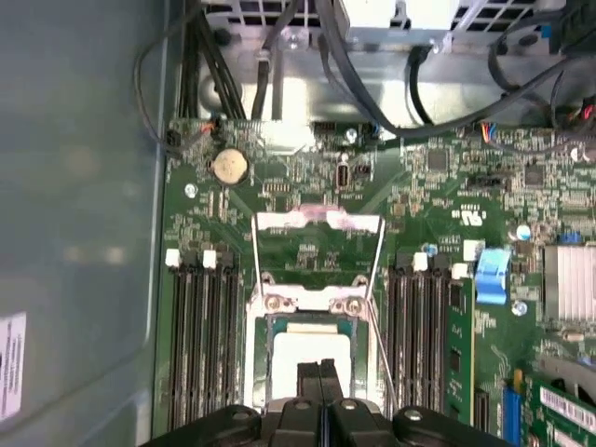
depth of the motherboard at (438, 186)
Use mm. Reply in plain English. The motherboard at (438, 186) sits about 219 millimeters away.
Estimate, in the real 3D scene, the distance from the cpu cover at (350, 223) to the point at (385, 337). Use mm. Reply in plain English. Best guess: 69 millimeters.
Camera-to-cpu cover at (350, 223) range (mm)? Reply in plain English. Depth: 217 millimeters.
Estimate the camera's range to the point at (385, 337). Use mm. Reply in plain English. 211 millimeters from the camera.
How far into the scene is the point at (585, 266), counting from the camera (mm)? Reply in plain English. It's 205 millimeters away.
Determine the distance from the motherboard at (438, 186) to the point at (128, 389). Use mm. Reply in plain English. Around 203 millimeters.
